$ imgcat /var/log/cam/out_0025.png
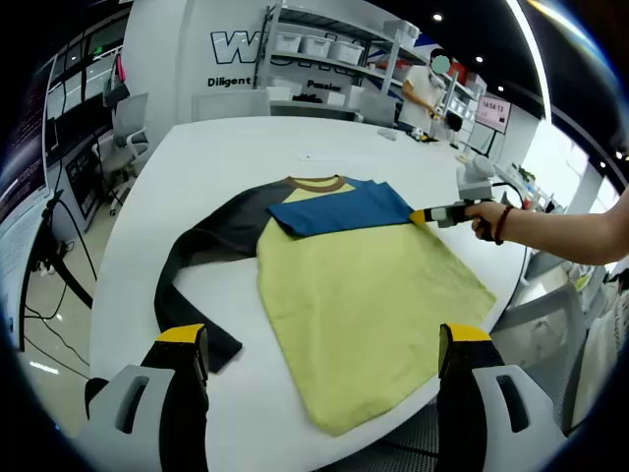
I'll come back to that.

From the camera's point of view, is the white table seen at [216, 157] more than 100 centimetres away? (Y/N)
N
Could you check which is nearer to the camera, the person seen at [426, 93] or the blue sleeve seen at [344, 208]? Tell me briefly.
The blue sleeve, by the look of it.
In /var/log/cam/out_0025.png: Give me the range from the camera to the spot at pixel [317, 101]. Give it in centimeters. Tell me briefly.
The camera is 197.4 centimetres from the spot at pixel [317, 101].
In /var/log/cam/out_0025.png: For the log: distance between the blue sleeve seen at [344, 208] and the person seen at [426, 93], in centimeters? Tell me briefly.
Looks like 178.4 centimetres.
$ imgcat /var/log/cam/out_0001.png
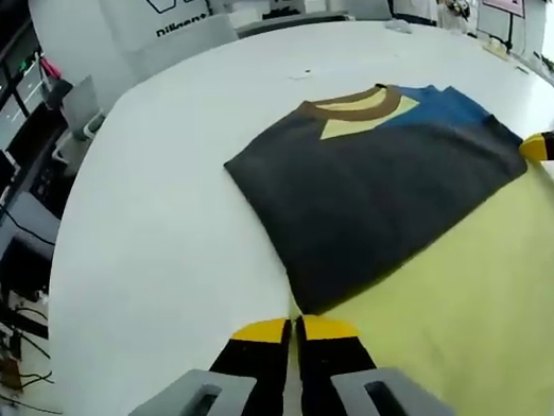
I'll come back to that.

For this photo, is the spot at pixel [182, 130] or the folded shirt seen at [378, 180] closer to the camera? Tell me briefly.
The folded shirt seen at [378, 180] is closer to the camera.
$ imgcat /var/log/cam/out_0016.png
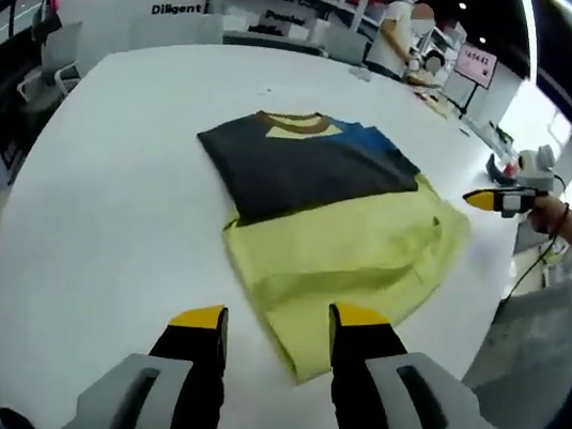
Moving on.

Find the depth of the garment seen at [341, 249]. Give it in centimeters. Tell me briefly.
21.5 centimetres.
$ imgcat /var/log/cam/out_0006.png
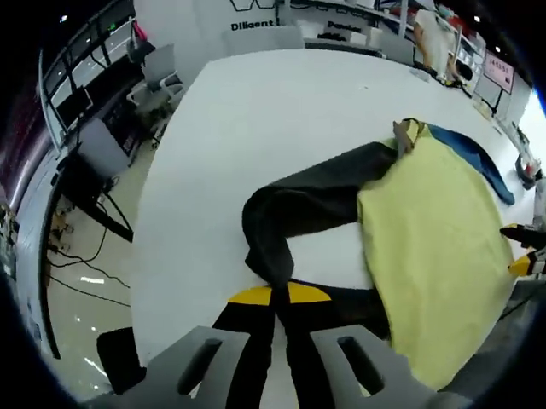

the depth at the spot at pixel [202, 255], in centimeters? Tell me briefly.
The depth is 16.8 centimetres.
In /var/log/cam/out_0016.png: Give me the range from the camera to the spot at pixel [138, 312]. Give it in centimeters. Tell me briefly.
It's roughly 13.1 centimetres from the lens.
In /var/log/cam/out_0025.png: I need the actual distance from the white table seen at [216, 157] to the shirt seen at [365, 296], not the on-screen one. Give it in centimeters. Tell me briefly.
That's roughly 49.7 centimetres.
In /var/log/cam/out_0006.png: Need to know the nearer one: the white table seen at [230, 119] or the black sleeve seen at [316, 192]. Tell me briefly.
I'd say the black sleeve.
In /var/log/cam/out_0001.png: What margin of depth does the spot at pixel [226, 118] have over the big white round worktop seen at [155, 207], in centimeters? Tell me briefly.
Roughly 7.1 centimetres farther from the camera.
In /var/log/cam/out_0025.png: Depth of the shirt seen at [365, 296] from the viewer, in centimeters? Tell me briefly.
Depth: 25.5 centimetres.
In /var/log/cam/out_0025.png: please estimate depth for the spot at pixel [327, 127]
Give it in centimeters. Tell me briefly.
Depth: 90.9 centimetres.
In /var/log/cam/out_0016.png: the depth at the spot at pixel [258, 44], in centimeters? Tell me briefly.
196.0 centimetres, roughly.
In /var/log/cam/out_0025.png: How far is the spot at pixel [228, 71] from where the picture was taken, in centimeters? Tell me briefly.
It's about 169.2 centimetres away.
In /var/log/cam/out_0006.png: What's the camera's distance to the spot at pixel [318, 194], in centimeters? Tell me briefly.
Roughly 16.4 centimetres from the viewpoint.
